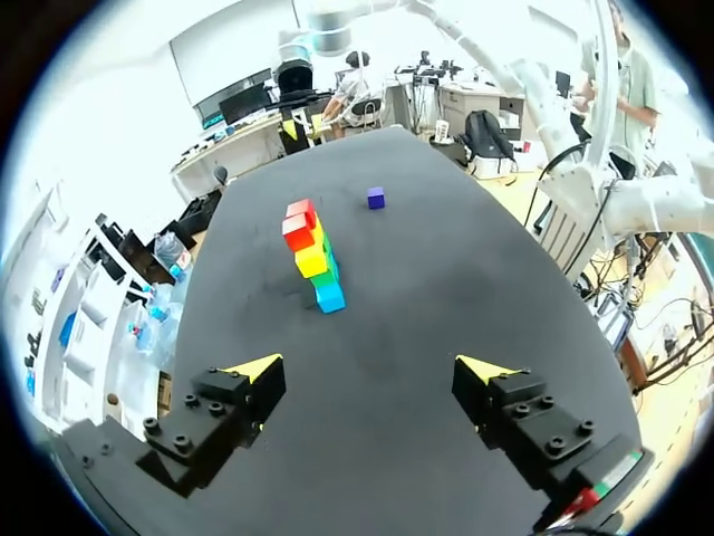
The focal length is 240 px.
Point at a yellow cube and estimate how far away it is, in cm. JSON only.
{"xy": [310, 259], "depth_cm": 26.5}
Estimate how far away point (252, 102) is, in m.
2.026
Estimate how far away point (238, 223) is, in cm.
52.1
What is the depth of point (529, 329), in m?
0.245
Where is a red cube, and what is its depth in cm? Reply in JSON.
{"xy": [296, 228], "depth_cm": 25.5}
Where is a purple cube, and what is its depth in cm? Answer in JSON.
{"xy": [375, 194], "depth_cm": 42.4}
